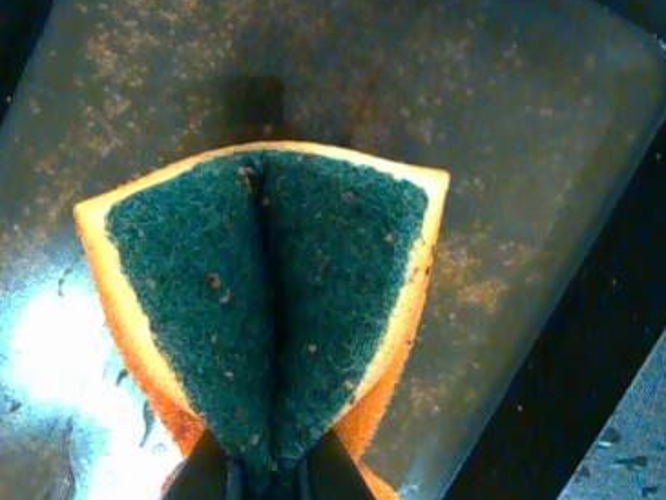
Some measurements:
Is distance camera to the spot at pixel (156, 50) smaller than 70 mm? Write 1 for yes and 0 for no.

0

Is the spot at pixel (88, 86) in front of the spot at pixel (300, 336), as seen from the camera? Write 1 for yes and 0 for no.

0

What's the distance to the spot at pixel (88, 6) from the camera position, in mm?

152

How much distance separates the camera from the spot at pixel (13, 287), in mm?

164

